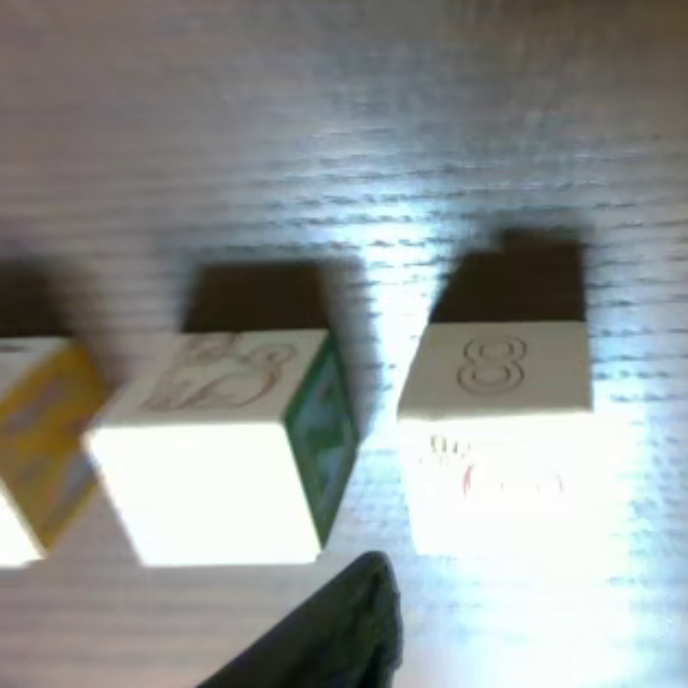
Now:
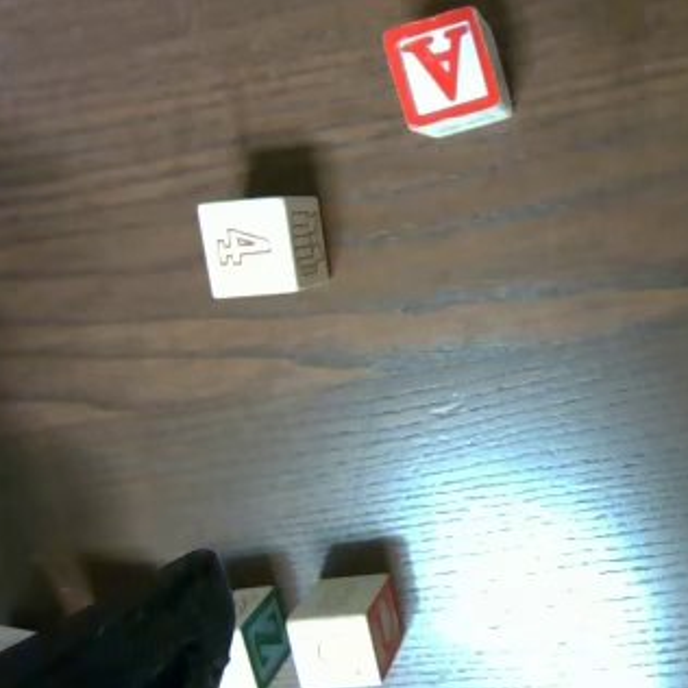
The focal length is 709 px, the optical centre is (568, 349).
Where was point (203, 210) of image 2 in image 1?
out of view
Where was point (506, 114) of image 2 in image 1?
out of view
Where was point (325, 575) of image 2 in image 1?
[443, 317]
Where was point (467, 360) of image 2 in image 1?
out of view
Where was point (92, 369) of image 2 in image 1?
out of view
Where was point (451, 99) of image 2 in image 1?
out of view
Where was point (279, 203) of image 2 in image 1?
out of view
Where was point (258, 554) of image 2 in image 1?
[294, 259]
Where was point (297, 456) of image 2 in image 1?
[410, 22]
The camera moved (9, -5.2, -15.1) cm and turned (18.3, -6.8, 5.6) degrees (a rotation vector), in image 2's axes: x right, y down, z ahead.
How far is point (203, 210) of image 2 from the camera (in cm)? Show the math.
Same point in image 1: out of view, so can't triangulate
Depth by eye ≈ 22.3 cm
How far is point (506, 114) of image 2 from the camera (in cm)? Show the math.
Same point in image 1: out of view, so can't triangulate
Depth by eye ≈ 23.3 cm
